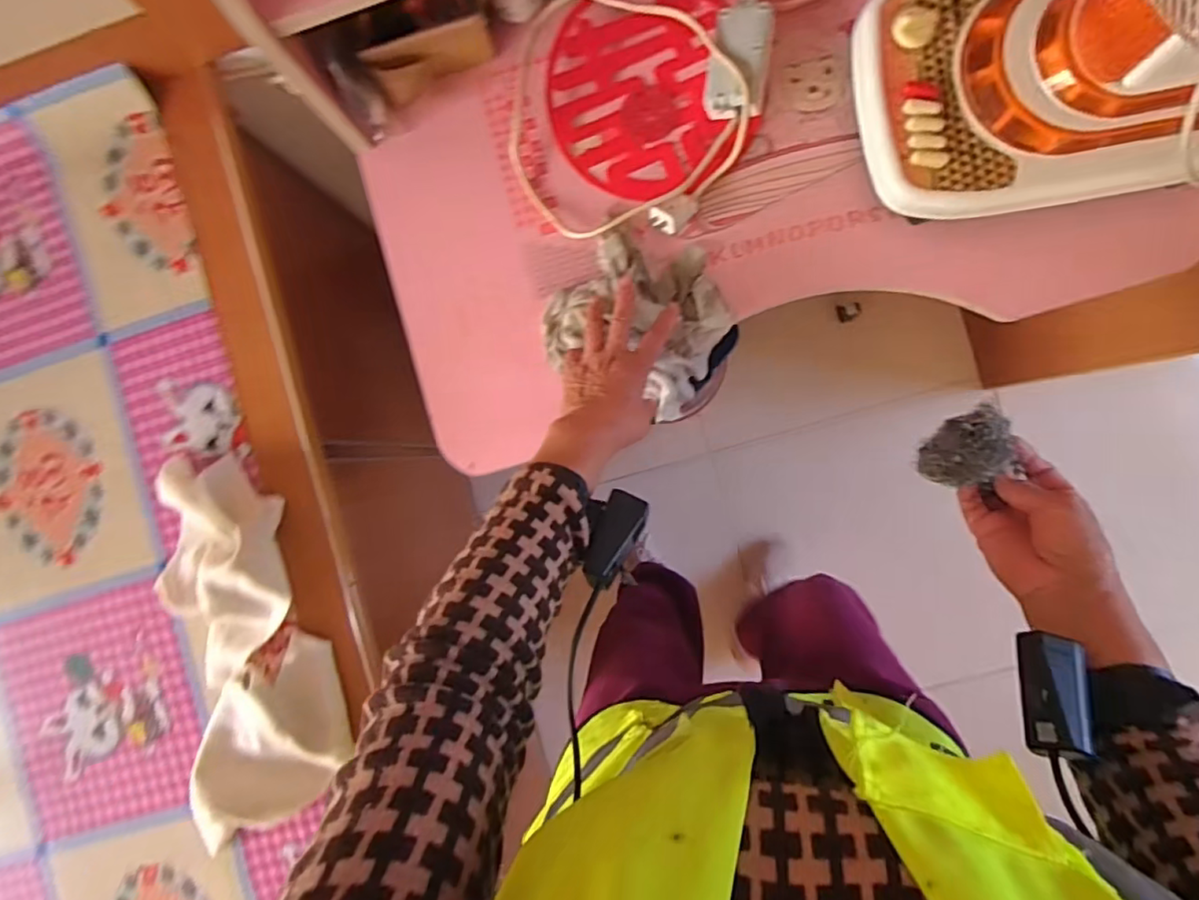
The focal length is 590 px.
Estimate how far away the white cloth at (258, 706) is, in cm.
63.2
